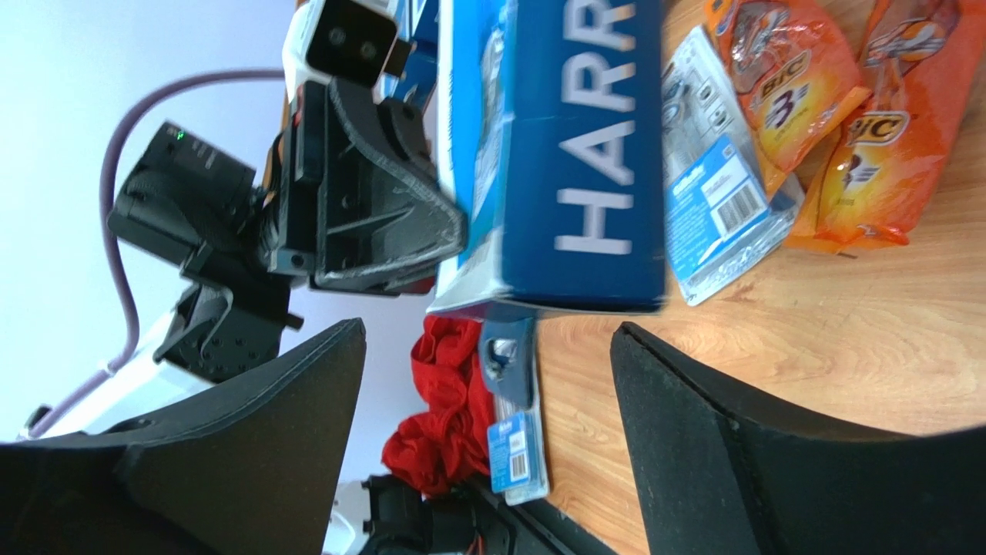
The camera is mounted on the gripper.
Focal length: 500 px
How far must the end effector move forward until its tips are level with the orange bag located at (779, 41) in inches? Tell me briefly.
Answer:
8.1 in along the approach axis.
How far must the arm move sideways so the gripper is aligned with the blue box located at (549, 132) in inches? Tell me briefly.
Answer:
Around 0.5 in to the right.
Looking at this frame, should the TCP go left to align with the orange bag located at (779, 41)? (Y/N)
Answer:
N
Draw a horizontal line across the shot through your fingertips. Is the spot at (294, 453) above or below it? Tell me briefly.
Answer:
The spot at (294, 453) appears below the fingertips in the shot.
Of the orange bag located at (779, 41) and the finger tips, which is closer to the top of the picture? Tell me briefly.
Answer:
The orange bag located at (779, 41) is nearer the top of the picture than the finger tips.
